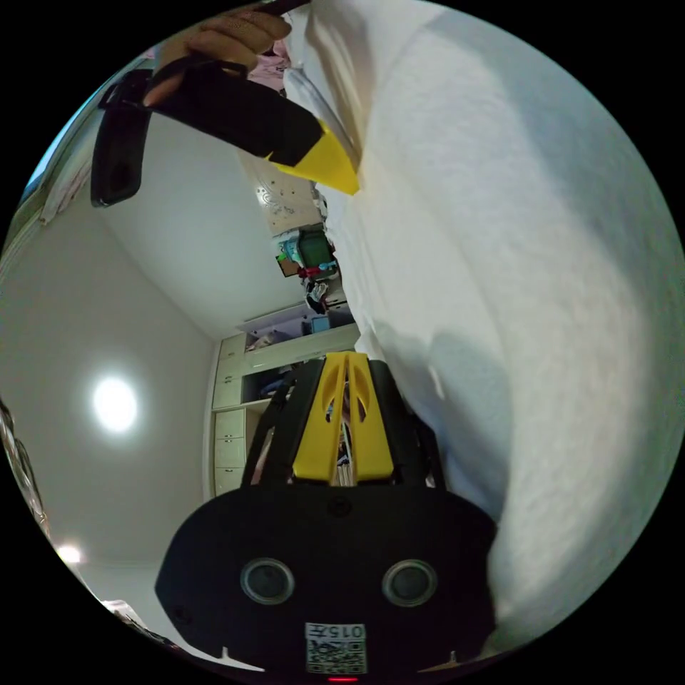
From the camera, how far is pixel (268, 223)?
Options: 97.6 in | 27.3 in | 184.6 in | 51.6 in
97.6 in
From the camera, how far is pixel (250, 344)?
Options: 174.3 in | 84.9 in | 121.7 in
174.3 in
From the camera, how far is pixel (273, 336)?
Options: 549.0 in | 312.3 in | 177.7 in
177.7 in
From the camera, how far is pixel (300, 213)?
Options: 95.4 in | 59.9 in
95.4 in
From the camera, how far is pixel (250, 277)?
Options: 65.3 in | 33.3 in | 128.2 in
128.2 in
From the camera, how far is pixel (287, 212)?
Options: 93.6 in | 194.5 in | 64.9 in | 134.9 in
93.6 in
